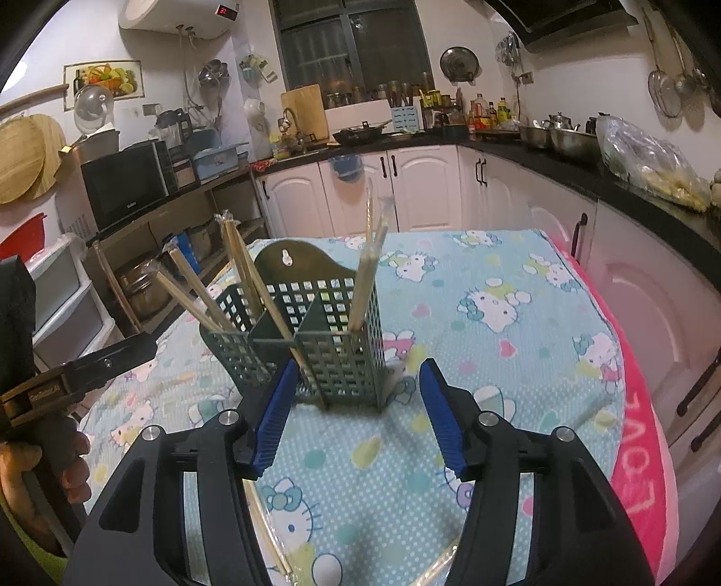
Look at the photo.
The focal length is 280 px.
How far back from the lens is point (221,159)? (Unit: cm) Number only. 129.0
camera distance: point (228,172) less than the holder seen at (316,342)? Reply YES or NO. NO
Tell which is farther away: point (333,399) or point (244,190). point (244,190)
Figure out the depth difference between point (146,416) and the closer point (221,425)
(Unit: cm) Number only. 21.3
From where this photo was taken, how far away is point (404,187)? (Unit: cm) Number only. 151.6
